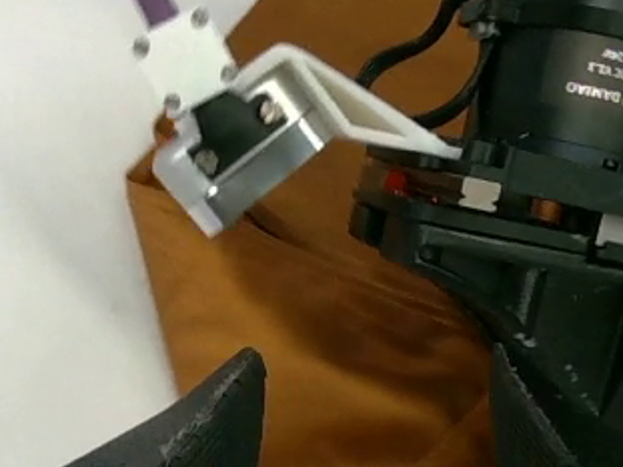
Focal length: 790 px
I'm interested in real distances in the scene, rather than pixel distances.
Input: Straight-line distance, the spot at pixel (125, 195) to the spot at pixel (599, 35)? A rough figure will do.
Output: That's roughly 195mm.
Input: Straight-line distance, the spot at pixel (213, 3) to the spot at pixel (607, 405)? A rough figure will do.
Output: That's roughly 253mm.
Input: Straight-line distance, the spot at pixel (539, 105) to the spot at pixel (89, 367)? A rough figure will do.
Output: That's roughly 179mm.
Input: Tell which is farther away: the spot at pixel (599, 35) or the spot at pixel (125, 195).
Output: The spot at pixel (125, 195) lies farther out.
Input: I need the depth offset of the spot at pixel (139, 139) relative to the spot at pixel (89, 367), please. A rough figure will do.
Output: Roughly 50mm farther from the camera.
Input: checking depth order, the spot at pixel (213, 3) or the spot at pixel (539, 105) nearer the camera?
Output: The closer one is the spot at pixel (539, 105).
